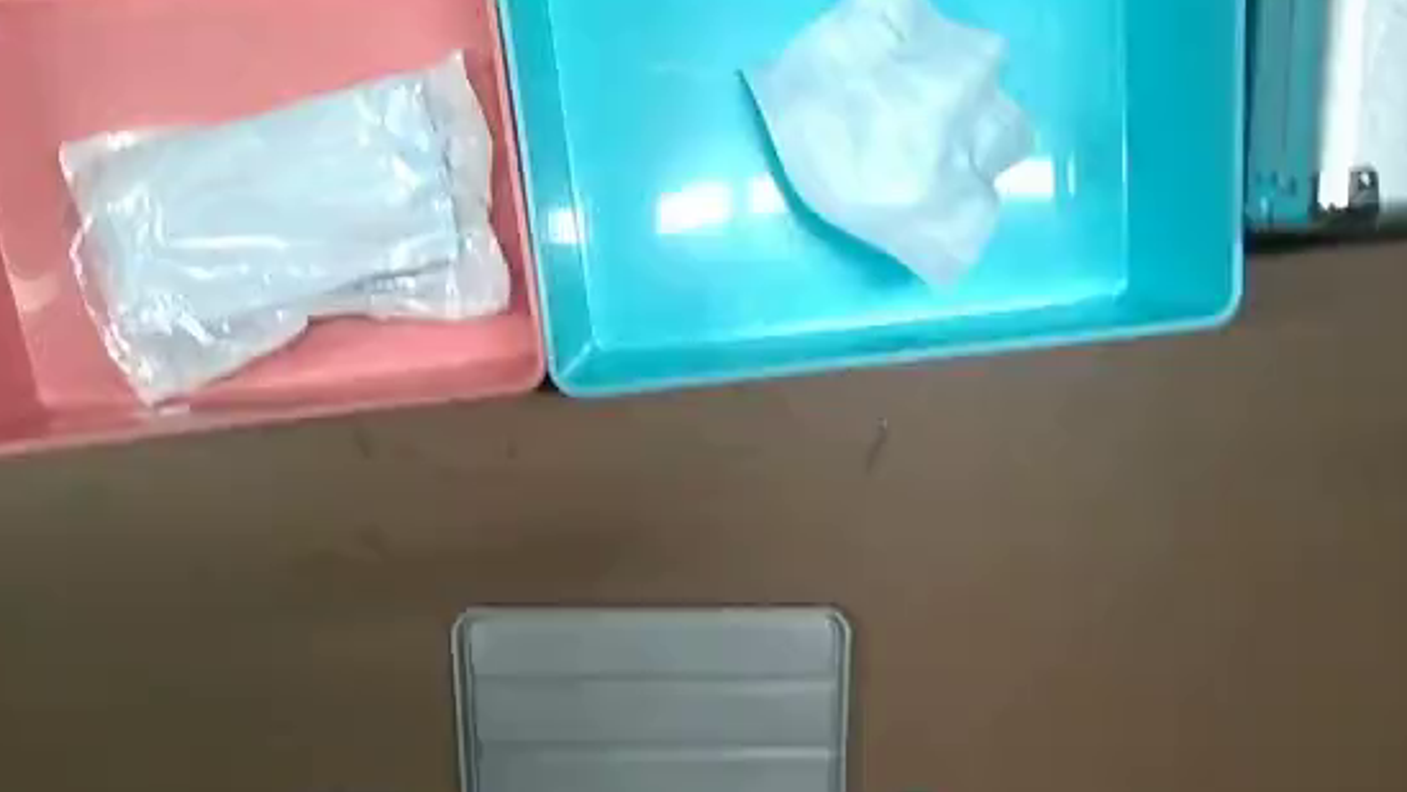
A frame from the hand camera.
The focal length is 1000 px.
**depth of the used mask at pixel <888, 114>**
51.0 centimeters

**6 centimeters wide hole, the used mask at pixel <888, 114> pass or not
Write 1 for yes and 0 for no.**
0

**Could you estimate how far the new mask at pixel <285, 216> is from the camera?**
52.0 centimeters

